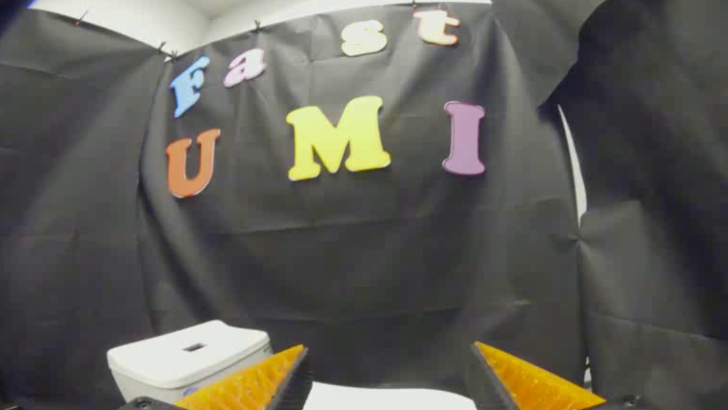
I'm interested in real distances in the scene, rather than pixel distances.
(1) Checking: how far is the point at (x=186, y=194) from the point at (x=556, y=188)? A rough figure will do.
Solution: 152 cm
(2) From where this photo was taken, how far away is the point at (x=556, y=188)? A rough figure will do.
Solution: 87 cm
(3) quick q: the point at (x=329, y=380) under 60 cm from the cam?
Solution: no
